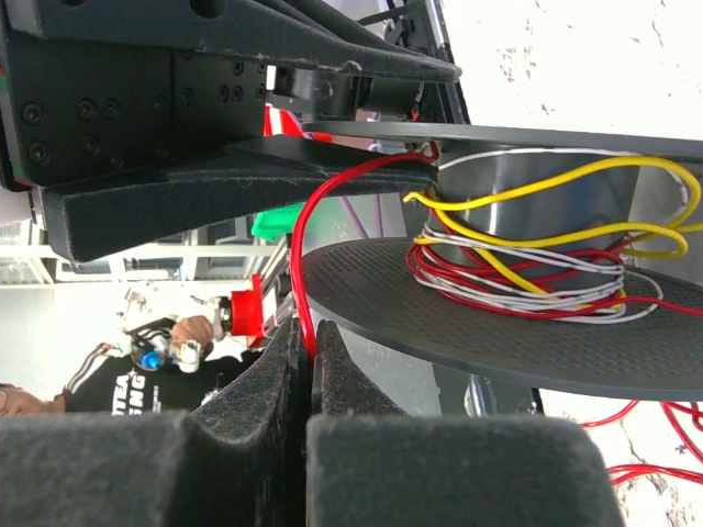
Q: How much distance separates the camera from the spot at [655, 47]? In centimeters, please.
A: 26.0 centimetres
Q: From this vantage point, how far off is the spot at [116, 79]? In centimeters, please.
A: 13.3 centimetres
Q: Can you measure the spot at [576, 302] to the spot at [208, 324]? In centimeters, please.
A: 101.0 centimetres
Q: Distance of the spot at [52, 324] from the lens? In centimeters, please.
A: 211.3 centimetres
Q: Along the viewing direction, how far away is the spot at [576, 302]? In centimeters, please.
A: 17.2 centimetres
